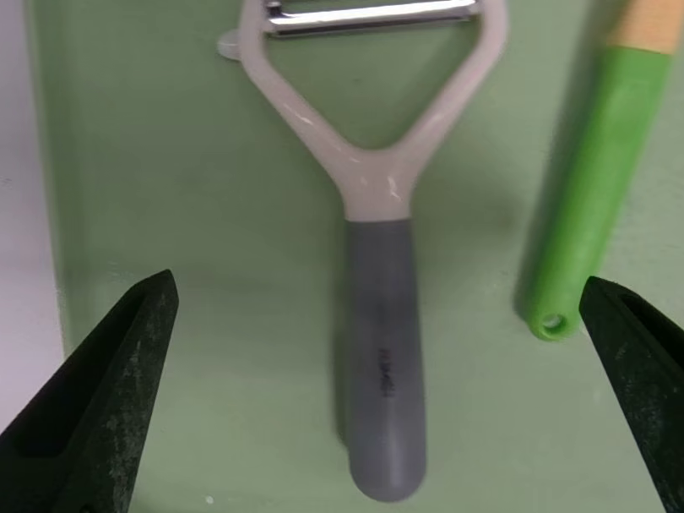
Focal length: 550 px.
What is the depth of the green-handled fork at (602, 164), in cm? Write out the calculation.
Actual size ≈ 1.6 cm
Edge pixels: (571, 154), (633, 175)
Size in the image = √((633 − 571)² + (175 − 154)²) = 65 px
Distance from the camera = focal length × actual size ÷ size in the image = 550 × 1.6 ÷ 65 = 13.5 cm
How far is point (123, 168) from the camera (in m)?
0.153
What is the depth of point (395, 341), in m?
0.146
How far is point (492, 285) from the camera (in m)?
0.158
